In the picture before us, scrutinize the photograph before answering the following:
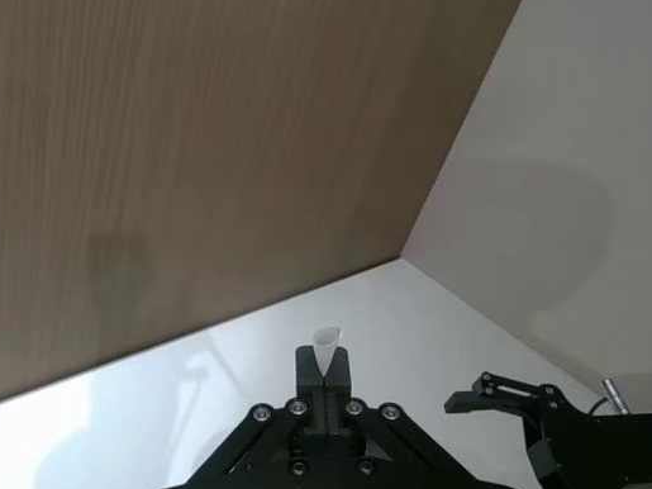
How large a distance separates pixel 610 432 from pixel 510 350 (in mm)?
441

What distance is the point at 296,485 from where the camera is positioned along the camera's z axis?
0.111 meters

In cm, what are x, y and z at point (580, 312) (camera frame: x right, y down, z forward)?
(35.1, 9.4, 70.0)

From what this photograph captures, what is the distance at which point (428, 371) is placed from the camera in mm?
645

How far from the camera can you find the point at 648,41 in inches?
22.95

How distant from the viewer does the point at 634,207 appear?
2.071ft

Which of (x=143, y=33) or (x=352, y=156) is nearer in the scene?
(x=143, y=33)

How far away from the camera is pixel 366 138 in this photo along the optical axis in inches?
23.10

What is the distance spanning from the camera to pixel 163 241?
44.6cm

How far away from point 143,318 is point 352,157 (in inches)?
11.60

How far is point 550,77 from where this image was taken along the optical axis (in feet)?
2.161

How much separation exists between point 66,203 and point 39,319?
11.5 cm

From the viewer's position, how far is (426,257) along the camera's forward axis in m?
0.842

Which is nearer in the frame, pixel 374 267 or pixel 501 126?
pixel 501 126

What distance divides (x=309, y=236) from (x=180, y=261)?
20.4 cm

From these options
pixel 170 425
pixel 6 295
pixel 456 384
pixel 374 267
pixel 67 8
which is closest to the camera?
pixel 67 8

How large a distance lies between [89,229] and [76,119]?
9.7cm

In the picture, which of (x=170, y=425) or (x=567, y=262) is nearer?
(x=170, y=425)

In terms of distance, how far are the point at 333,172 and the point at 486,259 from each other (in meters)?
0.322

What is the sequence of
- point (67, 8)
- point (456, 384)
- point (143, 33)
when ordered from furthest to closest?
point (456, 384) → point (143, 33) → point (67, 8)

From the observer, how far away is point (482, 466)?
546mm

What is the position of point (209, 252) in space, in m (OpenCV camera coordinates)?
(-0.119, 0.008, 0.505)

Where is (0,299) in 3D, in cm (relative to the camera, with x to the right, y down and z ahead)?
(-23.9, 4.0, 35.2)
